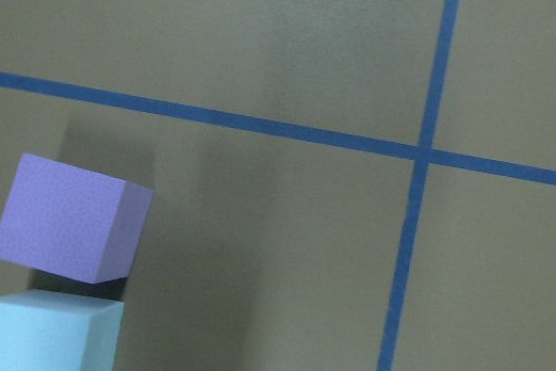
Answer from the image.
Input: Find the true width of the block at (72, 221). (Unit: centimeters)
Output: 7.9 cm.
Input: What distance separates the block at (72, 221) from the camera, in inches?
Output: 10.9 in.
